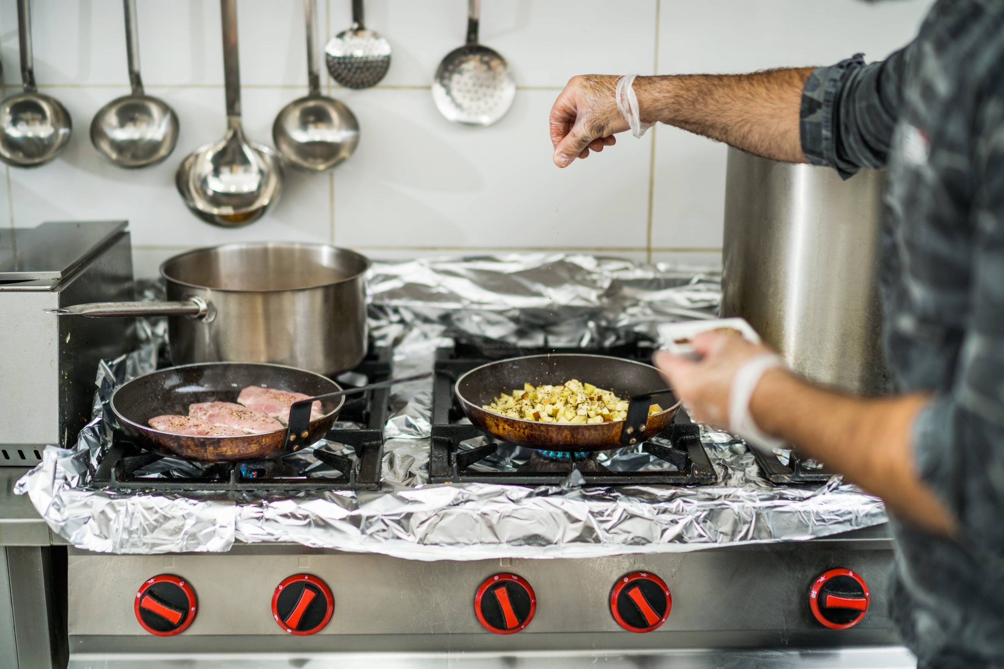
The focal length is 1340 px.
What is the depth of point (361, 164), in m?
2.016
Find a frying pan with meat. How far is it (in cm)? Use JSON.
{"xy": [214, 390], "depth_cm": 170.1}
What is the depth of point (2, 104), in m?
1.916
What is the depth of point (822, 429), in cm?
110.5
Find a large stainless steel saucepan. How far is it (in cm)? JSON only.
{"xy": [259, 306], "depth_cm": 168.6}
